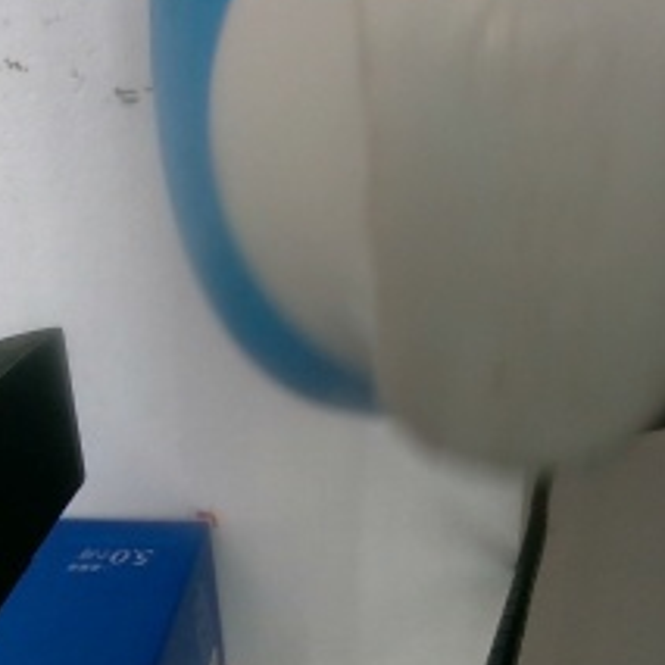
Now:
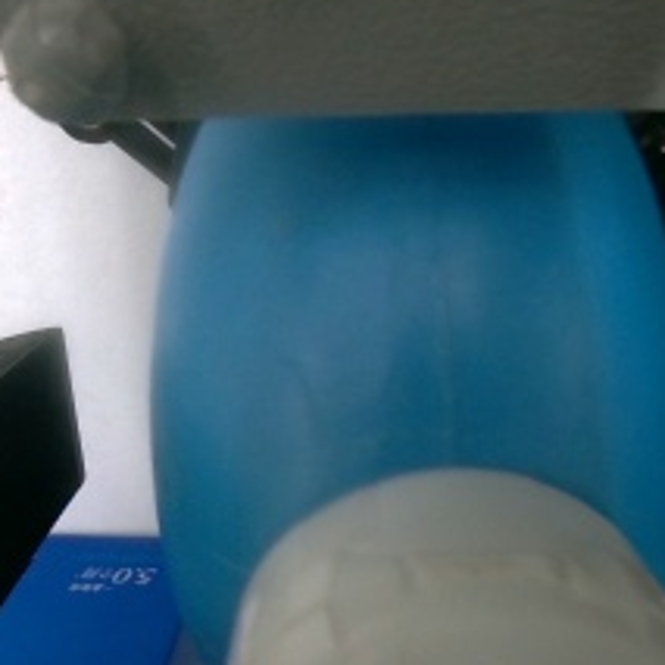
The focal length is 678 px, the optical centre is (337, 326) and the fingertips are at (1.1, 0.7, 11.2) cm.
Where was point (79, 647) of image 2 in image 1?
[78, 624]
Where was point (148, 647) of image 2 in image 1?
[146, 624]
